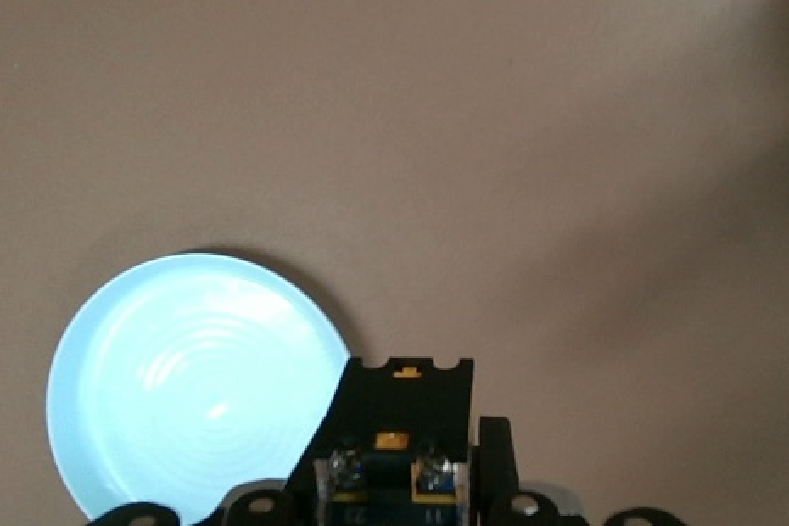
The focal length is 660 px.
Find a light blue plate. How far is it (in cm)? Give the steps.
Location: (197, 372)
Opposite edges: (53, 450), (324, 314)
Span in the image = √((324 - 53)² + (450 - 314)²) = 303 px
True span ≈ 17.8 cm
Depth = focal length × true span / span in the image = 660 × 17.8 / 303 = 38.8 cm
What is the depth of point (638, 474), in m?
0.376
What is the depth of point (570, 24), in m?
0.366
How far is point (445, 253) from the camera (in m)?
0.376
